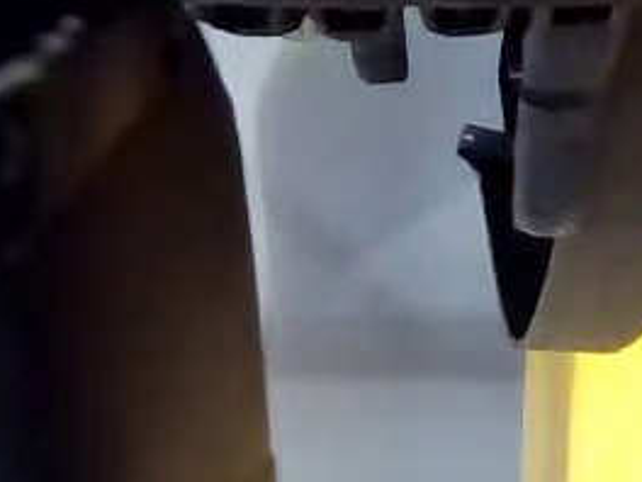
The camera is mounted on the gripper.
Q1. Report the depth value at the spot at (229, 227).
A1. 7.3 cm.

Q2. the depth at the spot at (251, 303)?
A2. 7.8 cm.

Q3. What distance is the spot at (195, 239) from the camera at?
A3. 6.6 cm.

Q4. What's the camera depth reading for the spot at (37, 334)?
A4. 4.9 cm.

